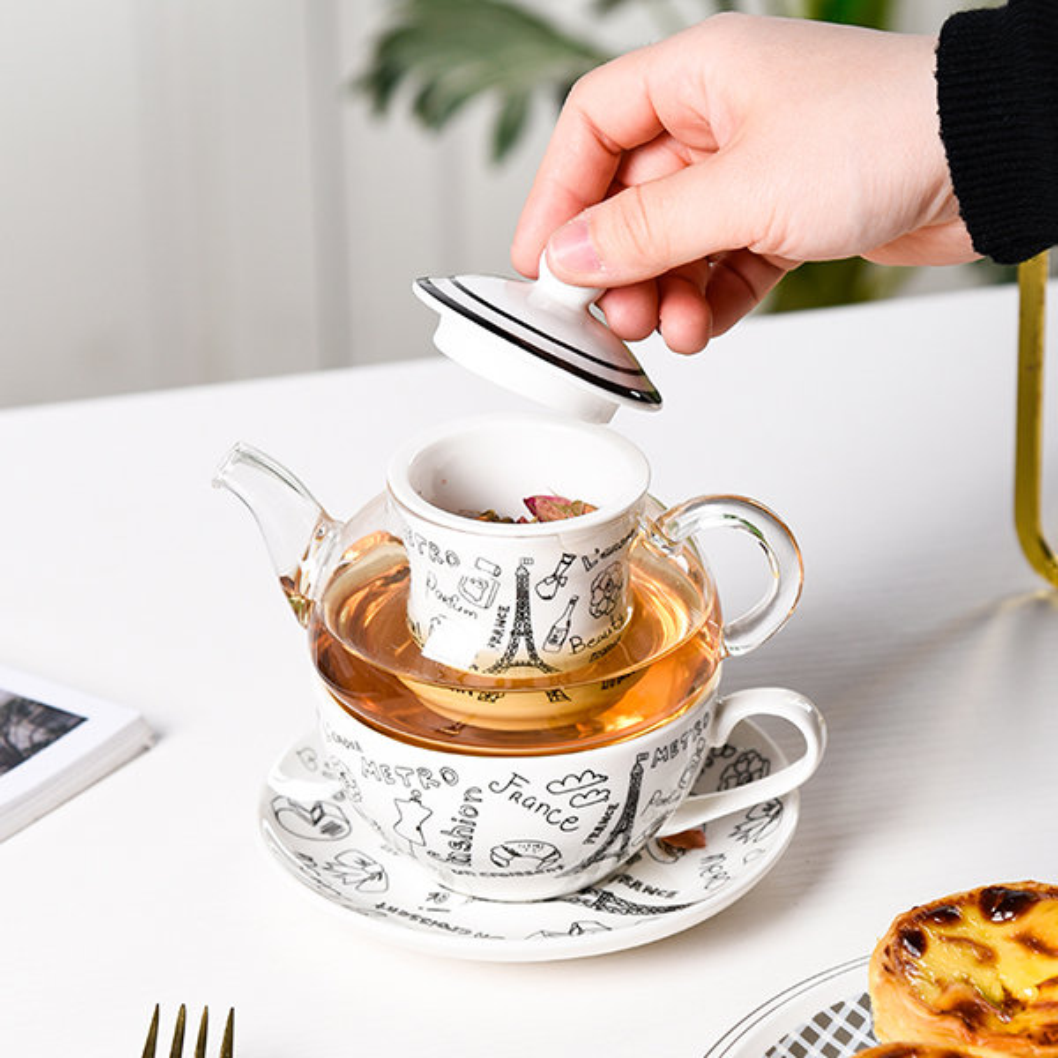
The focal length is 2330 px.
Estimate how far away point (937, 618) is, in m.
0.853
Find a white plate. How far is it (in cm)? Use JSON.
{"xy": [519, 928], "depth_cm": 67.3}
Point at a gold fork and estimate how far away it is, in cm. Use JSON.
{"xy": [198, 1041], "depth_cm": 61.4}
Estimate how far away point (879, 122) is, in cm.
71.5
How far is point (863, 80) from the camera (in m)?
0.716
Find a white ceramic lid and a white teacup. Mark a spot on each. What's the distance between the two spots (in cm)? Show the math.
White ceramic lid: pixel (538, 342), depth ≈ 65.6 cm
White teacup: pixel (554, 794), depth ≈ 64.7 cm
Gap in the image plane ≈ 12.6 cm
Depth gap = 65.6 − 64.7 = 0.9 cm
Total distance = √(gap in the image plane² + depth gap²) = √(12.6² + 0.9²) = 12.6 cm
